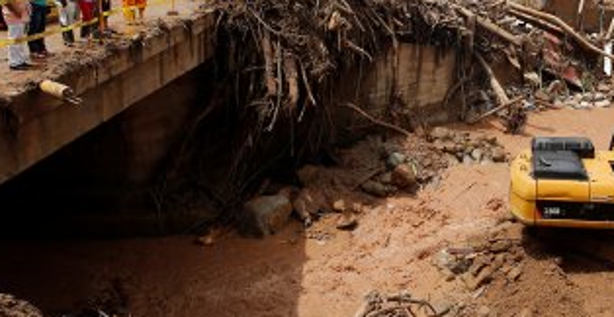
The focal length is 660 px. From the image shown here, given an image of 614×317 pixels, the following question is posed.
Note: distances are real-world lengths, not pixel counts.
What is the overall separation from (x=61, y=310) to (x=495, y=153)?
30.4ft

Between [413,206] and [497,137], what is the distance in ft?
14.9

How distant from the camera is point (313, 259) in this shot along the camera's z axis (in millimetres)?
11901

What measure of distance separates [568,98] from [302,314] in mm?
13047

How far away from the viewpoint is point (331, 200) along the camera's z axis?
532 inches

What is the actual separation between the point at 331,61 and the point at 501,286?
6178 mm

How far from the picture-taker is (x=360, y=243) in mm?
12227

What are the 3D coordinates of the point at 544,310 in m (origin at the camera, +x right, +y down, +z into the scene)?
(3.16, 2.03, 8.46)

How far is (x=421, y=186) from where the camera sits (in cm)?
1391

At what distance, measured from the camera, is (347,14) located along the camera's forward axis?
1434 centimetres

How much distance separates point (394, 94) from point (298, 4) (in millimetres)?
3834

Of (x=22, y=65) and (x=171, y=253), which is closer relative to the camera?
(x=22, y=65)

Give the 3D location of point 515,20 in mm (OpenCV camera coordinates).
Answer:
(6503, -4333, 20021)

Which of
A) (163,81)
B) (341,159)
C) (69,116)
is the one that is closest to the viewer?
(69,116)

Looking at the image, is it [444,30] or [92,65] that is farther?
[444,30]

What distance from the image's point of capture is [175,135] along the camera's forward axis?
13.6 meters

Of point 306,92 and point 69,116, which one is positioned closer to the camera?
point 69,116

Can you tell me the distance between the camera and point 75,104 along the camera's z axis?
9.44 metres

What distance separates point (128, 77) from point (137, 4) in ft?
5.74

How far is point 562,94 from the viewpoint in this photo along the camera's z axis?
1979 centimetres

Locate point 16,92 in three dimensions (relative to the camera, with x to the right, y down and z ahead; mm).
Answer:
(-3166, -734, 8231)

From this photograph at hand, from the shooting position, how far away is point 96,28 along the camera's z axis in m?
11.5

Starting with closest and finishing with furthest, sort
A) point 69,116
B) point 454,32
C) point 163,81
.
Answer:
point 69,116 → point 163,81 → point 454,32
